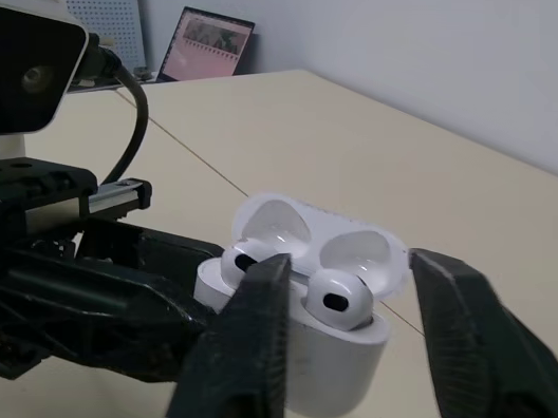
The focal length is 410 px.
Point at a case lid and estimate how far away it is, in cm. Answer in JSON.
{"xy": [321, 239], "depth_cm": 10.6}
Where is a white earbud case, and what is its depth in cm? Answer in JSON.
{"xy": [333, 362], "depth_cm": 9.5}
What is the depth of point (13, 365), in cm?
11.4
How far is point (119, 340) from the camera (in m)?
0.09
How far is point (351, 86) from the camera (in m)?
0.82
